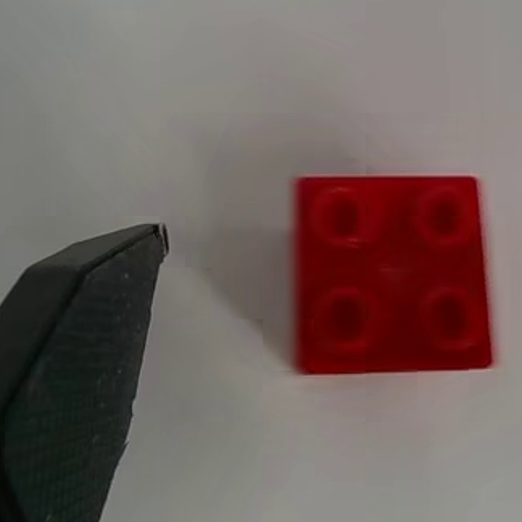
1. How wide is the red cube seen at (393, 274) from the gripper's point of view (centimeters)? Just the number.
3.1
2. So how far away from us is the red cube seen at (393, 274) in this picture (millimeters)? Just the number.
104
